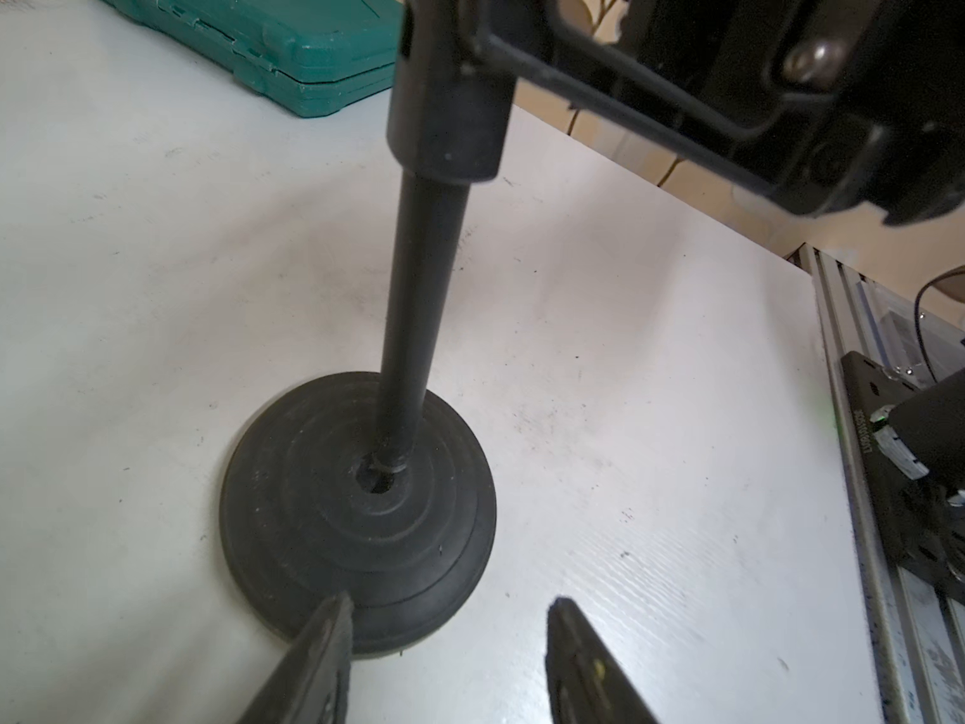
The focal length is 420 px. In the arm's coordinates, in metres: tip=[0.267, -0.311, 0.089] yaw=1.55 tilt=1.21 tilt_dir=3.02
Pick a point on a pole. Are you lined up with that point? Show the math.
Pole: at (416, 296)
Going straight down, the gripper lands at: (392, 681)
Offset right in the image ≈ -0.018 m (measured parallel to the ground, though from here the point appears right of the landing spot)
Offset up in the image ≈ 0.061 m
Image right, in the arm's axes = (cos(yaw), sin(yaw)) = (cos(1.55), sin(1.55)) = (0.021, 1.000)
Image up, in the arm's axes = (-sin(yaw), cos(yaw)) = (-1.000, 0.021)
Move = offset right · image right + offset up · image up = -0.018 · (0.021, 1.000) + 0.061 · (-1.000, 0.021) = (-0.061, -0.017) m
Target = tip + move = (0.267, -0.311) + (-0.061, -0.017) = (0.206, -0.328) m
Distance to move = √((-0.061)² + (-0.017)²) = 0.063 m
Lined up (within 0.02 m)? 0.063 ≥ 0.02, so no
